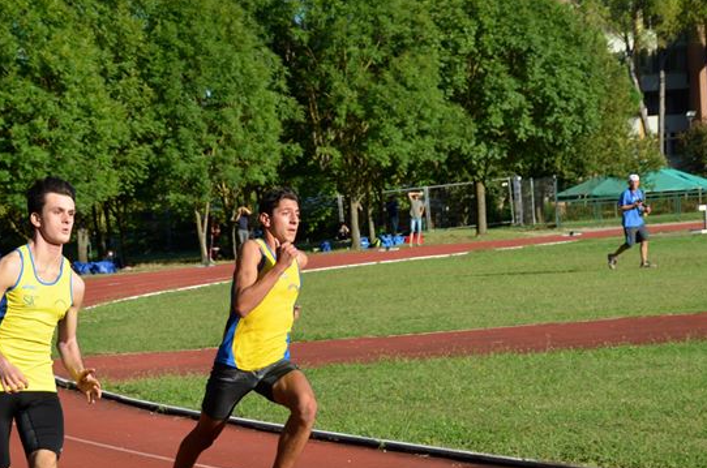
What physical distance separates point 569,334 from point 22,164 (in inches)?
1301

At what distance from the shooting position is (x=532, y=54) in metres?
63.0

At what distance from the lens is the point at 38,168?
48350mm

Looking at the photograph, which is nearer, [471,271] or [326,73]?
[471,271]

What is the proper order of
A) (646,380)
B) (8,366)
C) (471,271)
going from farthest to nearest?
(471,271)
(646,380)
(8,366)

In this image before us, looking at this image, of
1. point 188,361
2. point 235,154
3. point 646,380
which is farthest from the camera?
point 235,154

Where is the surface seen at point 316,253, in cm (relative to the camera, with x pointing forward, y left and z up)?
(5456, 155, -82)

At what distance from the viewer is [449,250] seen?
164 ft

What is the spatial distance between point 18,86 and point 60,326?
1683 inches

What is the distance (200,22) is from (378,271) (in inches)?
751

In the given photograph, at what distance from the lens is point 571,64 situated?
216 ft

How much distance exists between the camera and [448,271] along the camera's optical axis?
36449mm

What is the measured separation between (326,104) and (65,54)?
41.7 ft

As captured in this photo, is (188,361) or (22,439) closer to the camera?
(22,439)

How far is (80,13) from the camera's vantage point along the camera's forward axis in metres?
54.7

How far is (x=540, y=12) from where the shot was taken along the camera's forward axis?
65.4m

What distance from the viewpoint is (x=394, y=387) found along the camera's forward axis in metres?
14.7

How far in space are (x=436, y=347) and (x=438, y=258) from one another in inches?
1050

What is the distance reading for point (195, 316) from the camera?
26648 mm

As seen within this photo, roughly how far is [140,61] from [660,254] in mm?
26423

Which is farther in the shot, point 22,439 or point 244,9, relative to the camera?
point 244,9

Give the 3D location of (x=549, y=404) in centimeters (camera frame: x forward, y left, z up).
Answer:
(1296, -193, -168)

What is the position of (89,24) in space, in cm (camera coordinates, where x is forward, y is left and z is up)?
(5410, 1094, 871)
